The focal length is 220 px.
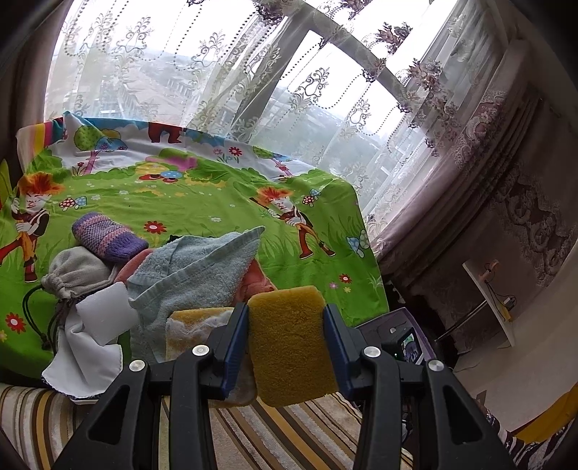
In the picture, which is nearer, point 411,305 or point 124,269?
point 124,269

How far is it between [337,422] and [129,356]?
0.237 m

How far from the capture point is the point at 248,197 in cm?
54.5

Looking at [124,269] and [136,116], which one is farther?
[136,116]

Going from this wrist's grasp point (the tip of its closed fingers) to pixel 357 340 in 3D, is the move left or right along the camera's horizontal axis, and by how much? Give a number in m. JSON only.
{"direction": "right", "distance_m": 0.032}

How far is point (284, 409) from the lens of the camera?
0.178 meters

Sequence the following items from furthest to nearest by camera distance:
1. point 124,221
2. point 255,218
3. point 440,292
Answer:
1. point 440,292
2. point 255,218
3. point 124,221

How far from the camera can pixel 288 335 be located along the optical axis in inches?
4.46

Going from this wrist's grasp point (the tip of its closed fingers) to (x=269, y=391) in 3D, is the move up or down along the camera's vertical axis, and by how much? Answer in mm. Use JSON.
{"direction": "down", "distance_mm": 41}

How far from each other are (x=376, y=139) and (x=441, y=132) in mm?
519

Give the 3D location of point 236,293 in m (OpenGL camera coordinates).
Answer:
(-0.049, -0.044, -0.216)

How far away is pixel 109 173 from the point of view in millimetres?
368

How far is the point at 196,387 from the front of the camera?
2.33 inches

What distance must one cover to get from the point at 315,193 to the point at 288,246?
21.4 centimetres

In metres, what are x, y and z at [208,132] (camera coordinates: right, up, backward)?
(-0.244, 0.378, -0.617)

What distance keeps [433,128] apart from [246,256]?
1.257 m

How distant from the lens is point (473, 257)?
1.322m

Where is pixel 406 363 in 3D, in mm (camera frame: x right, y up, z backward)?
(49, -46, -71)

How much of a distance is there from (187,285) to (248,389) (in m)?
0.134

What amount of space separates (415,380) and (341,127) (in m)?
0.894

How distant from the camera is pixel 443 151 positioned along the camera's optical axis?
0.995 m

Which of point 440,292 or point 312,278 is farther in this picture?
point 440,292

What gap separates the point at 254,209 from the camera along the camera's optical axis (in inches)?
20.51

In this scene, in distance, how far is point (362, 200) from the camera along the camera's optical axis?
1.145 meters

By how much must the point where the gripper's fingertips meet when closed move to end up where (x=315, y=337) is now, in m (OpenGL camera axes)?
(0.017, -0.013, 0.017)

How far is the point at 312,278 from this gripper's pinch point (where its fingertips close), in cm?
30.6

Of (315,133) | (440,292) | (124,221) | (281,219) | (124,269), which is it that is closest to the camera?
(124,269)
